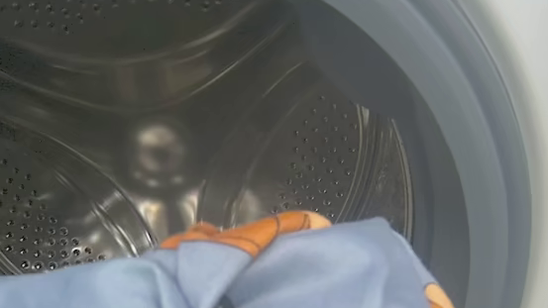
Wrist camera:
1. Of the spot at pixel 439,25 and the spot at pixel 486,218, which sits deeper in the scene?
spot at pixel 486,218
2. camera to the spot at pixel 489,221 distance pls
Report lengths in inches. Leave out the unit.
7.8
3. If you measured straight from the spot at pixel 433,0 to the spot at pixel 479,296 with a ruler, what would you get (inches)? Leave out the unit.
4.8
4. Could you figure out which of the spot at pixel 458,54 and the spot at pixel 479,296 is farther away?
spot at pixel 479,296
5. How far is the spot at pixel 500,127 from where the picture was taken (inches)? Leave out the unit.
7.4
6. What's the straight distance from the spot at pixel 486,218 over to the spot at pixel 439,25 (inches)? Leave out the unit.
3.1
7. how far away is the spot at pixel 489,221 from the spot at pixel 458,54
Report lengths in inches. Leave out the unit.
2.6
